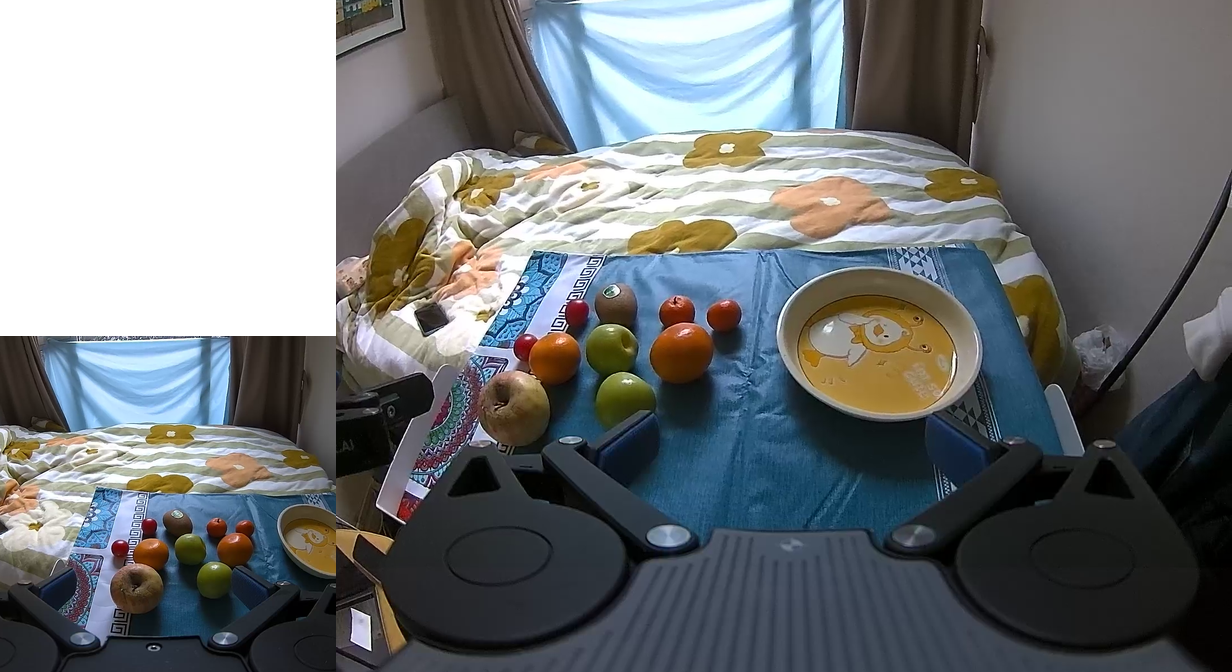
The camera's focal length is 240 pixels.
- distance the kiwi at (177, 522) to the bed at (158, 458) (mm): 733
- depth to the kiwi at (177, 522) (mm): 446
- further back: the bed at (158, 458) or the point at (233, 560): bed at (158, 458)
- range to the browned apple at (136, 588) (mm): 307
